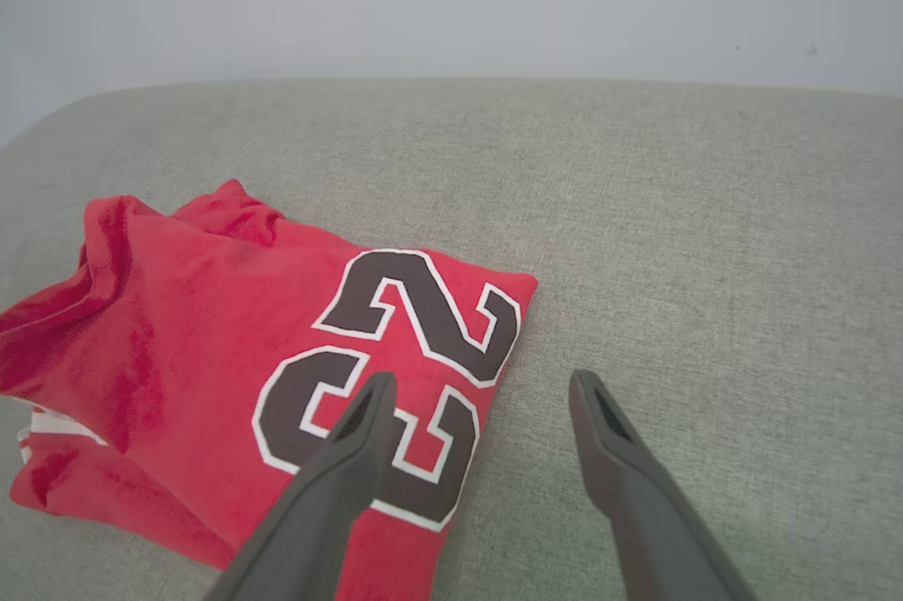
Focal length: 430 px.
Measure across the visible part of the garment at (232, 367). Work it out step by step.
Actual size ≈ 15.7 cm
Edges: (171, 548), (283, 217)
Apparent size = sqrt((283 - 171)^2 + (548 - 217)^2) = 349 px
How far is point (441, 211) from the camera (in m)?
0.247
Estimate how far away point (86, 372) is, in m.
0.166
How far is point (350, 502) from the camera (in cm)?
7.6
